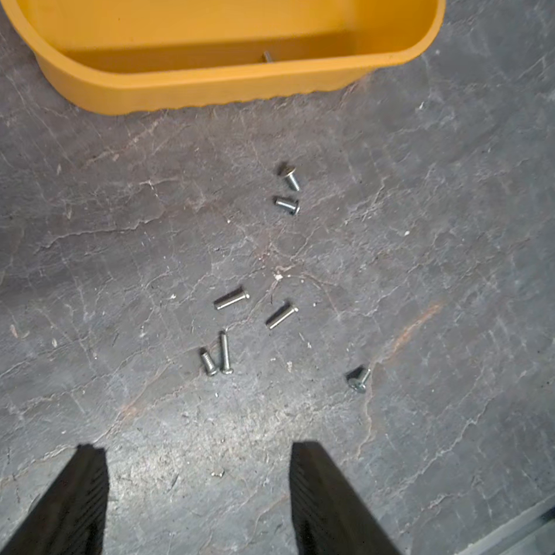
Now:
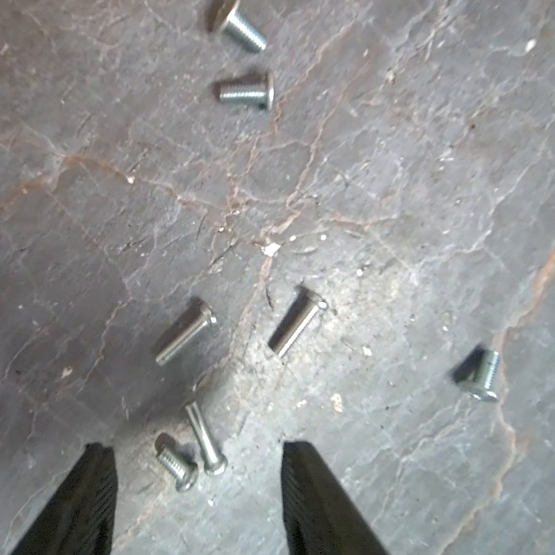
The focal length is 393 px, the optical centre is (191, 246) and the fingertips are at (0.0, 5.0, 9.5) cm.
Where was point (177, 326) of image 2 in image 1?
[228, 295]
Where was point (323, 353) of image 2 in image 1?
[289, 337]
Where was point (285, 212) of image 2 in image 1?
[289, 262]
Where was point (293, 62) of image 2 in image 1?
[307, 200]
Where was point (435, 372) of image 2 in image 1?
[339, 371]
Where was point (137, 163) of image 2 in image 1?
[234, 215]
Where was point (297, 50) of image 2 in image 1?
[310, 196]
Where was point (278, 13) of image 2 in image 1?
[307, 178]
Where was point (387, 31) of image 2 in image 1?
[348, 203]
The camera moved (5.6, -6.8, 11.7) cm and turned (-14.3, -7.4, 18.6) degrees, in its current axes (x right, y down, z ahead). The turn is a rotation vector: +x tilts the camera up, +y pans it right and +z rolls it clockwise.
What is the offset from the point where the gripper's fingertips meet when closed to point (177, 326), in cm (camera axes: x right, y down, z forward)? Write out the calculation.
Same point in image 1: (228, 295)
Lens distortion: small
Corrected for the turn = (228, 295) rotated by (14.3, 7.4, -18.6) degrees = (278, 175)
Parallax in y = 175 - 326 = -151 px
Pixels from centre = 175 - 246 = -71 px
Depth = (focal length * move down - pixels from centre * move ahead) / parallax = (393 * (-6.8) - (-71) * 11.7) / (-151) = (-2672.4 - (-830.7)) / (-151) = -1841.7 / (-151) = 12.2 cm
Right of the camera ≈ -0.4 cm
Down from the camera ≈ 2.3 cm
From the fingertips = (right, down, depth) - fingertips = (-0.4, 2.3, 12.2) - (0.0, 5.0, 9.5) = (-0.4, -2.7, 2.7) cm
Between the fingers? no
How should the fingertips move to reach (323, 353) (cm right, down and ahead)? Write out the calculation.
Same point in image 1: (289, 337)
Lens distortion: small
Corrected for the turn = (289, 337) rotated by (14.3, 7.4, -18.6) degrees = (351, 196)
Parallax in y = 196 - 353 = -157 px
Pixels from centre = 196 - 246 = -50 px
Depth = (focal length * move down - pixels from centre * move ahead) / parallax = (393 * (-6.8) - (-50) * 11.7) / (-157) = (-2672.4 - (-585)) / (-157) = -2087.4 / (-157) = 13.3 cm
Right of the camera ≈ 4.4 cm
Down from the camera ≈ 3.4 cm
From the fingertips = (right, down, depth) - fingertips = (4.4, 3.4, 13.3) - (0.0, 5.0, 9.5) = (4.4, -1.6, 3.8) cm
Between the fingers? no
